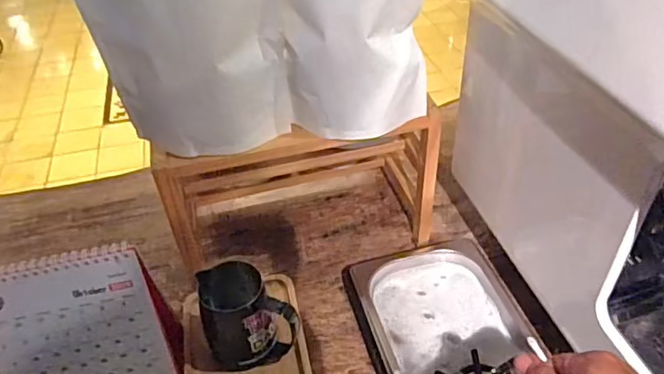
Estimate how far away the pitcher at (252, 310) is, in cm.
58.9
